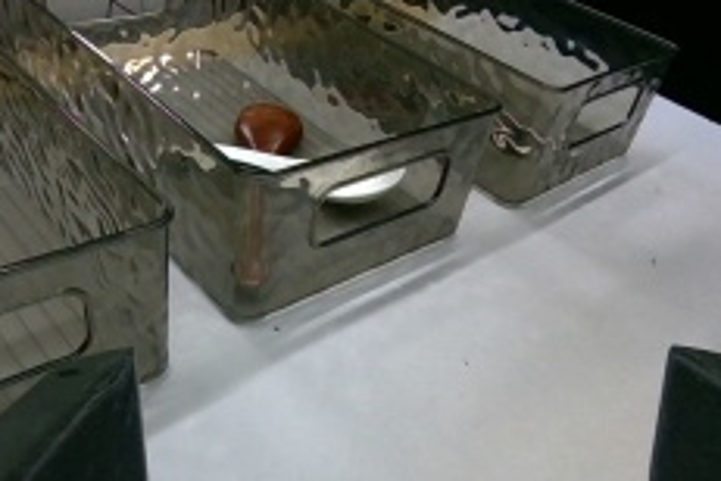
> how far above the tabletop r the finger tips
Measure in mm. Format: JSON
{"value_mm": 130}
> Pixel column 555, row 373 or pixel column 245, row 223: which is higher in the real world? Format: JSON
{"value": "pixel column 245, row 223"}
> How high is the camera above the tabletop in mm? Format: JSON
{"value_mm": 211}
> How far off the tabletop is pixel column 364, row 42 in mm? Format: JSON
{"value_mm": 68}
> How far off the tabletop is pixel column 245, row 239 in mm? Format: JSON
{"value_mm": 47}
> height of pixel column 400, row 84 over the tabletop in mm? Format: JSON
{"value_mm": 60}
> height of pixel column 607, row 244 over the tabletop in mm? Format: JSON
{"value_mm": 0}
